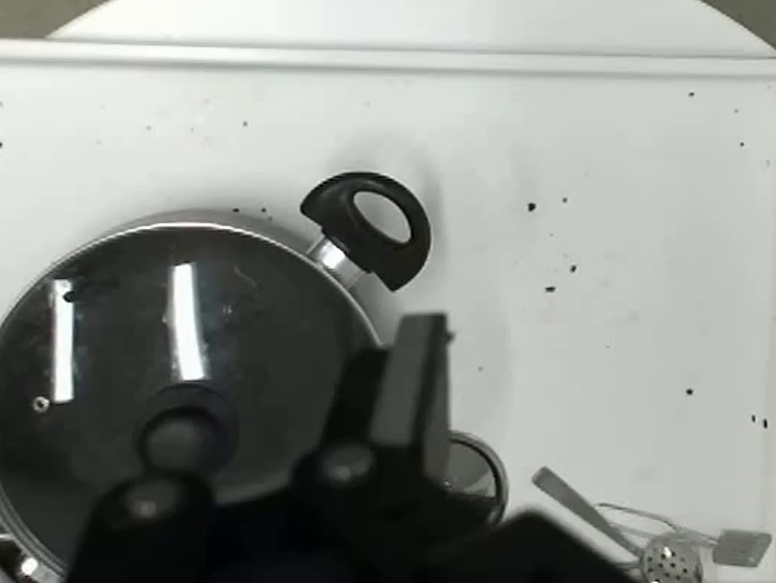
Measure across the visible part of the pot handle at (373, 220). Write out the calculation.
True span ≈ 8.1 cm
Edge pixels: (327, 180), (425, 265)
Apparent span = √((425 - 327)² + (265 - 180)²) = 130 px
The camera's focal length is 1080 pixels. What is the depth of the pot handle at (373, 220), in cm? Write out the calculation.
Distance from the camera = focal length · true span / apparent span = 1080 · 8.1 / 130 = 67.3 cm
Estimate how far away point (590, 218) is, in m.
0.811
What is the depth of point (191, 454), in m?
0.655
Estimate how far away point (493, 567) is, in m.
0.092
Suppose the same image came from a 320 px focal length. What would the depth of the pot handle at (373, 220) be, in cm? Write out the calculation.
Distance from the camera = focal length · true span / apparent span = 320 · 8.1 / 130 = 19.9 cm
